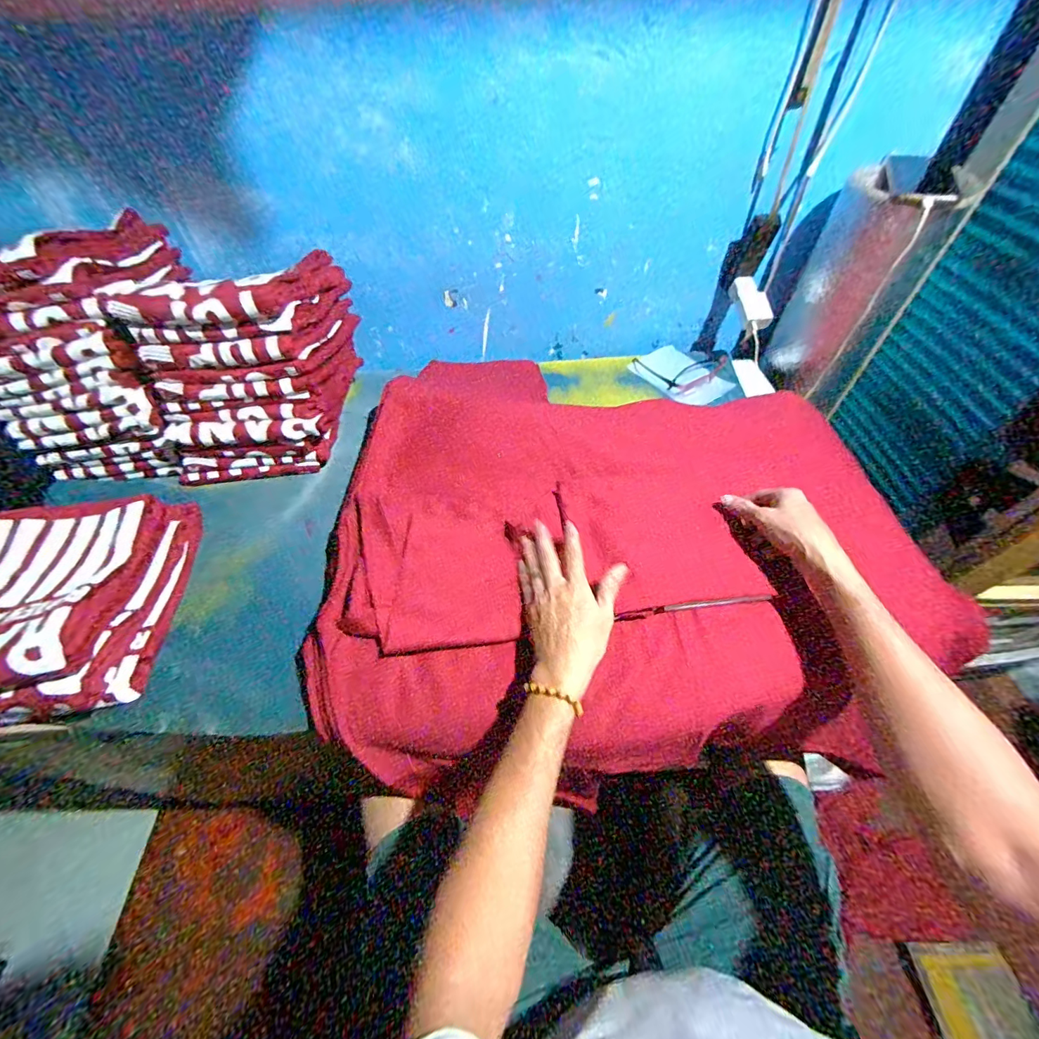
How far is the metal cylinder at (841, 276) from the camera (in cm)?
77.6
